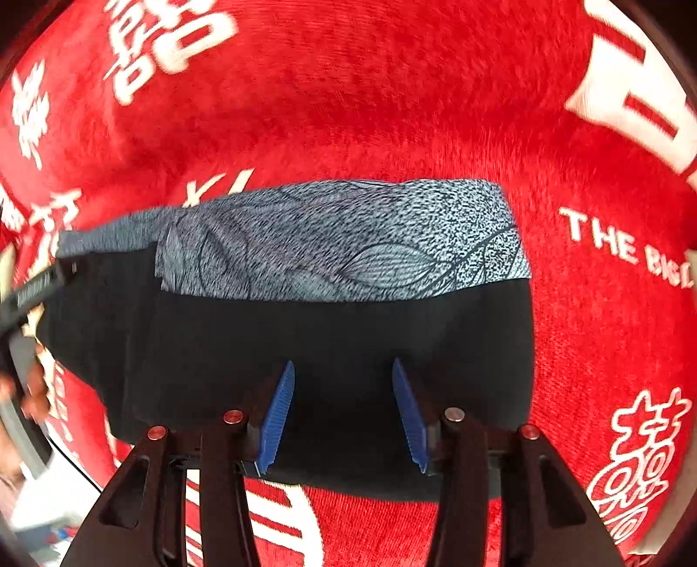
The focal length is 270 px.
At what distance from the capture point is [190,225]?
0.172m

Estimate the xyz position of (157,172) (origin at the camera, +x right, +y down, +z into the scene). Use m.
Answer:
(-0.225, -0.150, 0.243)

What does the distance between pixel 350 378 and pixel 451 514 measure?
9.1 cm

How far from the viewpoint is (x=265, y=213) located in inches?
6.17

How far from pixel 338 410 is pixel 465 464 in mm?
80

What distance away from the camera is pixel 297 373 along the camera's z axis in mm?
137

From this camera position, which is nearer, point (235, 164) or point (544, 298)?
point (544, 298)

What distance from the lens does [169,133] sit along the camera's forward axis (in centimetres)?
18.3

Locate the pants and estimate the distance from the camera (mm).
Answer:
(331,332), 139 mm

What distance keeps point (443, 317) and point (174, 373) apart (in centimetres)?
17.6

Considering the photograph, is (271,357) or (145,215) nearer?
(271,357)

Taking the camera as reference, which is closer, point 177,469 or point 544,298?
point 177,469

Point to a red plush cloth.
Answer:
[392,108]

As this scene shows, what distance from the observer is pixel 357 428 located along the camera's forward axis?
0.397 ft

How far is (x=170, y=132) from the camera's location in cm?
18.3

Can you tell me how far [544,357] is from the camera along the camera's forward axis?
0.132 metres

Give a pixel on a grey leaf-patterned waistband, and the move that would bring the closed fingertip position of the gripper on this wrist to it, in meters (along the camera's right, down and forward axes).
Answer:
(348, 244), offset (0.002, -0.063, 0.008)

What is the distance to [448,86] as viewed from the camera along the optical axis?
0.125 m

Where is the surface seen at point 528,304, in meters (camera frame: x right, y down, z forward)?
(0.099, 0.004, 0.120)

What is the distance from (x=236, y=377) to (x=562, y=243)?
23.5 centimetres
